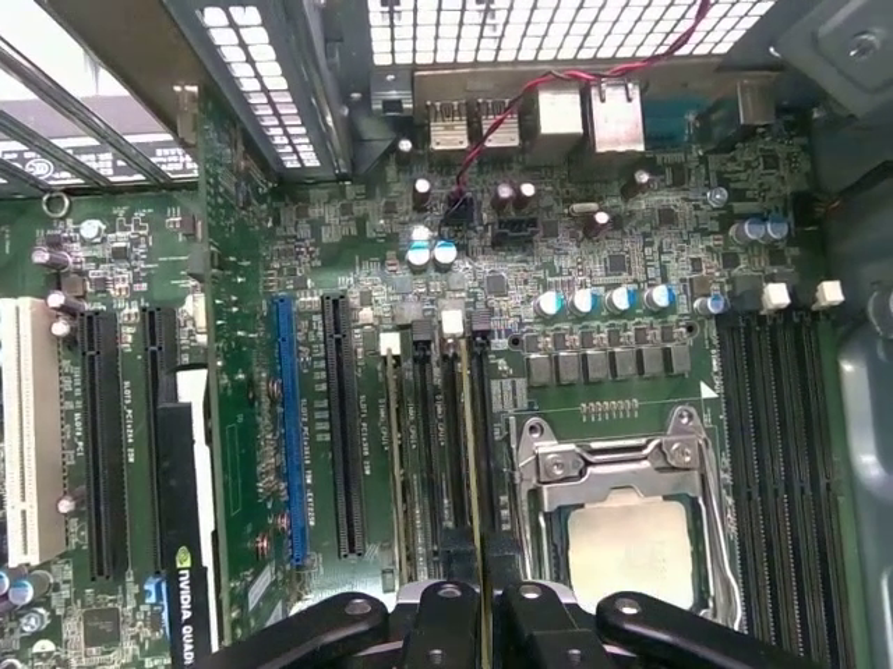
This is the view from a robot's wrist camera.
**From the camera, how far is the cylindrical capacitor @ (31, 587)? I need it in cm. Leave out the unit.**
18

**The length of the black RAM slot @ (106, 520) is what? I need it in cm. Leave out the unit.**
9

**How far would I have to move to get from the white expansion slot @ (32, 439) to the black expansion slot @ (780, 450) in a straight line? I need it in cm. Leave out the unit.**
26

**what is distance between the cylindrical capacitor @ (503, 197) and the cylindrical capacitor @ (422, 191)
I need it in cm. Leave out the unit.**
3

